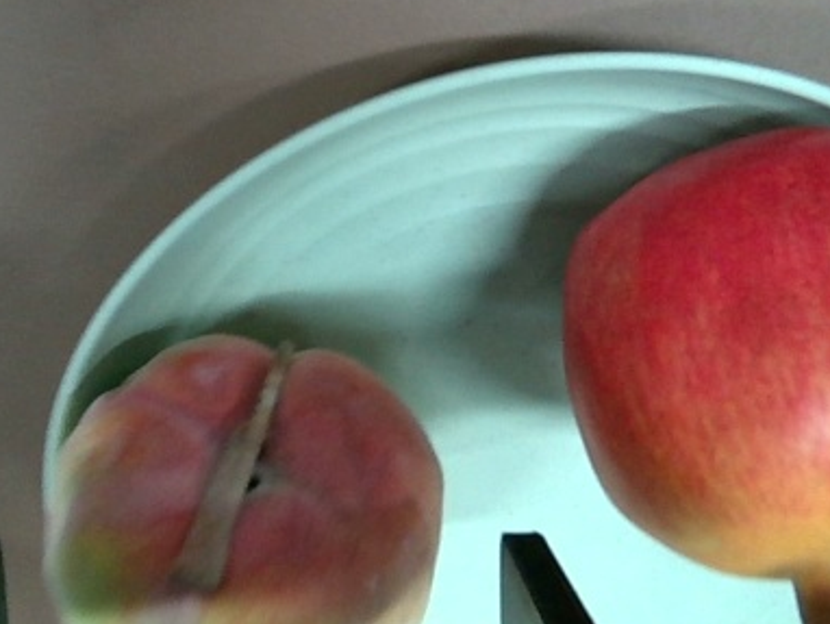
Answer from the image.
how much left or right till im lined up with the red pomegranate at column 794, row 353
Right by 3.3 in.

Is the green plate at column 392, row 222 on the left or right of the gripper as seen in the photo?
Right.

Would a 0.4 in advance of the TCP along its approach vector fall short of the green plate at column 392, row 222? Reply YES or NO.
YES.

In the robot's wrist image, does the tool tip move up or down to aim at the green plate at column 392, row 222?
Up.

tool tip to the yellow-pink peach at column 244, row 529, distance please
0.9 in.

